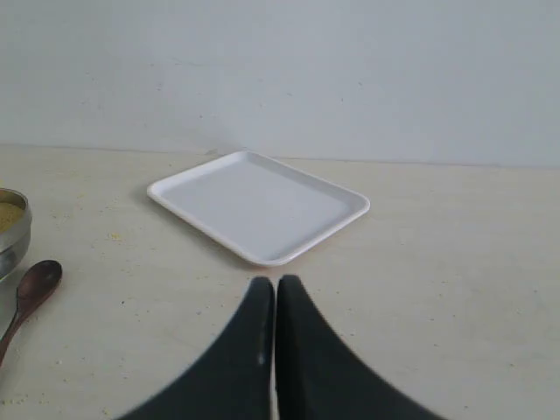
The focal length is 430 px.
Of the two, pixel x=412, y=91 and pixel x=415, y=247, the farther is pixel x=412, y=91.
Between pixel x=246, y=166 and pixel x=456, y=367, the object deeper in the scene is pixel x=246, y=166.
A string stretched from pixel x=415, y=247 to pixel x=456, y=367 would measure 6.3 in.
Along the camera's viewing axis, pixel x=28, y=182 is 25.3 in out.
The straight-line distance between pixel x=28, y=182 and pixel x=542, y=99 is 29.0 in.
